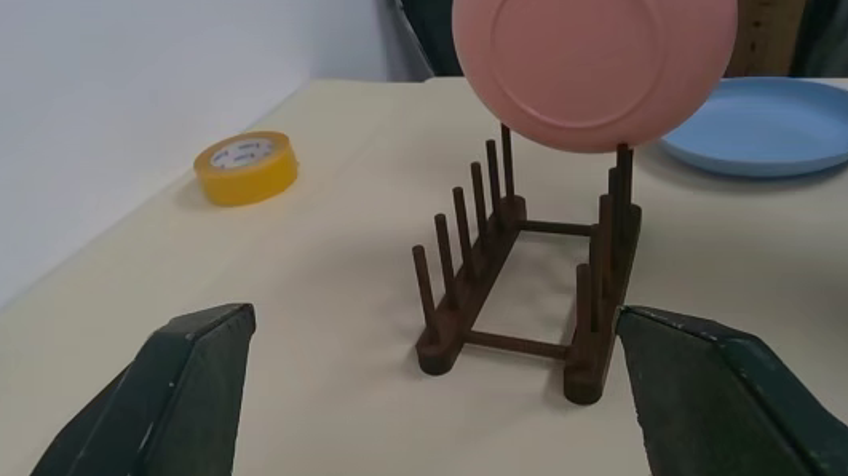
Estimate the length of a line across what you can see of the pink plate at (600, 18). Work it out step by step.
Actual span ≈ 15.3 cm
Opposite edges: (454, 18), (735, 18)
Apparent span = 735 - 454 = 281 px
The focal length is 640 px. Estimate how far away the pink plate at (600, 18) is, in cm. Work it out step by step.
Depth = focal length * actual span / apparent span = 640 * 15.3 / 281 = 34.8 cm
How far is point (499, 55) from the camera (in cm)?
37.8
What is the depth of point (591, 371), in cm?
36.0
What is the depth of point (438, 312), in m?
0.425
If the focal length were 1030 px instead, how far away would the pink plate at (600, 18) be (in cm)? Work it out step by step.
Depth = focal length * actual span / apparent span = 1030 * 15.3 / 281 = 56.1 cm
